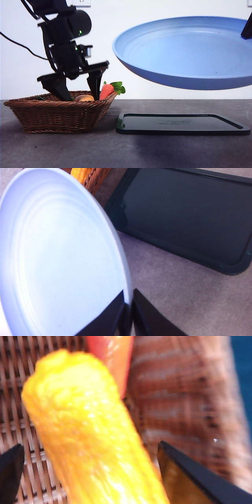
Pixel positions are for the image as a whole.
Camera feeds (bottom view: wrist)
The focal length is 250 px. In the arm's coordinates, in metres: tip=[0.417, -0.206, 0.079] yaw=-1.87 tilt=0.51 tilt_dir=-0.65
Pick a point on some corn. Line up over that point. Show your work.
Corn: at (92, 450)
Going straight down, the gripper lands at: (93, 449)
Gap right in the image ~ -0.002 m
Gap up in the image ~ 0.000 m
Image right, in the arm's axes = (cos(yaw), sin(yaw)) = (cos(-1.87), sin(-1.87)) = (-0.295, -0.956)
Image up, in the arm's axes = (-sin(yaw), cos(yaw)) = (0.956, -0.295)
Move = gap right * image right + gap up * image up = -0.002 * (-0.295, -0.956) + 0.000 * (0.956, -0.295) = (0.001, 0.002) m
Goal = tip + move = (0.417, -0.206) + (0.001, 0.002) = (0.418, -0.204) m
Length of the move = sqrt(0.001**2 + 0.002**2) = 0.002 m
Lined up before the move (within 0.02 m)? 0.002 < 0.02, so yes
